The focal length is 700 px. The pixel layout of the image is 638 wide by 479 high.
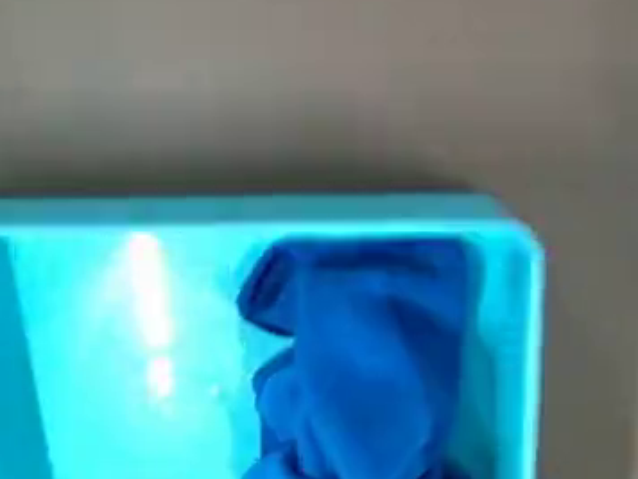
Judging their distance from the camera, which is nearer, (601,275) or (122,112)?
(601,275)

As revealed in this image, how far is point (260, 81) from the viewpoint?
33.8 centimetres

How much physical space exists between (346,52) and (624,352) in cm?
20.0

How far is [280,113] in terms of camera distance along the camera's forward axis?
0.34 metres

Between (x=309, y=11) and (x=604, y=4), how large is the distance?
0.435 feet

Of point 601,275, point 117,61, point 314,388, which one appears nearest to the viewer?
point 314,388

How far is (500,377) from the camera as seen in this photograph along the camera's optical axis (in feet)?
1.12

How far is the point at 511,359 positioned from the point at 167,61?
222 millimetres

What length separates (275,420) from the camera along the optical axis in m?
0.34

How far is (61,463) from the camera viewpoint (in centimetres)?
41.2

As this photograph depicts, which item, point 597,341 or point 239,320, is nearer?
point 597,341

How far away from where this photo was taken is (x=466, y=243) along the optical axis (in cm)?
33.1

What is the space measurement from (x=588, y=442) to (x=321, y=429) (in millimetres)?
149

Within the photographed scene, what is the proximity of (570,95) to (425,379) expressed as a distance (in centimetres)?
14.5

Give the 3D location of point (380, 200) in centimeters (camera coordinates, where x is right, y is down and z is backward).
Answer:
(2.8, -1.8, -31.5)

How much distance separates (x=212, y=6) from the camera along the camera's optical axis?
1.096ft

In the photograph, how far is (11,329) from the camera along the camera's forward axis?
0.39 metres

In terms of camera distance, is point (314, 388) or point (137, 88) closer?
point (314, 388)

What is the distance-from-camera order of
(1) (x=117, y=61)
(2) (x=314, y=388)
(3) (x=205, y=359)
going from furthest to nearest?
(3) (x=205, y=359), (1) (x=117, y=61), (2) (x=314, y=388)

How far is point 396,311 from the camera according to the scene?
30.4 centimetres

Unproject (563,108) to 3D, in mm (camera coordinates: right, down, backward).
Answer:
(113, -60, -314)

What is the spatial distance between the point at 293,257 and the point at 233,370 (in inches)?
3.25

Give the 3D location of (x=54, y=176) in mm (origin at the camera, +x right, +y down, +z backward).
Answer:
(-137, -32, -371)
